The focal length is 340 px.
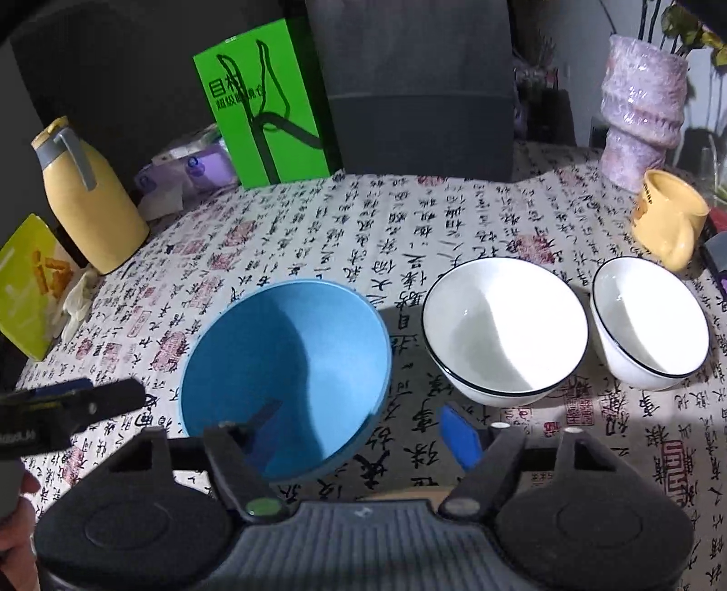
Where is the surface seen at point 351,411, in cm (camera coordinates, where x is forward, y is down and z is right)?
(26.0, 6.5, -1.0)

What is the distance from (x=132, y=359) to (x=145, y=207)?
0.424 metres

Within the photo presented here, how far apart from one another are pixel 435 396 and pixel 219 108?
551 millimetres

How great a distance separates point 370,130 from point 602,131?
1250 mm

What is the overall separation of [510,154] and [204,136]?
0.528m

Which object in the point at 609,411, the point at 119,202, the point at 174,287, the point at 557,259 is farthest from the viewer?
the point at 119,202

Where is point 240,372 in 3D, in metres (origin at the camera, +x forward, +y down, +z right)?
(0.270, 0.037, -0.105)

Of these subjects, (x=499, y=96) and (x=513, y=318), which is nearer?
(x=513, y=318)

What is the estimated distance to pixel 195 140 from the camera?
0.507 meters

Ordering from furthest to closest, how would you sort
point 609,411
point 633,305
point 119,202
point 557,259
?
1. point 119,202
2. point 557,259
3. point 633,305
4. point 609,411

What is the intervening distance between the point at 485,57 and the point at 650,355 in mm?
380

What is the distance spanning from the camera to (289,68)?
37.9 centimetres

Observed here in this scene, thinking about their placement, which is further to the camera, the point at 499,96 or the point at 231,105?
the point at 231,105

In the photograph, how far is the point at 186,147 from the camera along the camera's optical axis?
50.8 centimetres

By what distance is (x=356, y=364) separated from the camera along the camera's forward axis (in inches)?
10.55

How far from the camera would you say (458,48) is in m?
0.297

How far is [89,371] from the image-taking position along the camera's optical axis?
1.203 ft

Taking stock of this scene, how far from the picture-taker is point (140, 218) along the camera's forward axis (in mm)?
546

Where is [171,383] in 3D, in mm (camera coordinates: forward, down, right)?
(324, 60, -212)

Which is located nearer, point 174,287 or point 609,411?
point 609,411

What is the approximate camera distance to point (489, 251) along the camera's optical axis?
349 millimetres

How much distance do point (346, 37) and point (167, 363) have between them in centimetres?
47.8

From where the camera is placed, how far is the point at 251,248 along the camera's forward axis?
441 mm
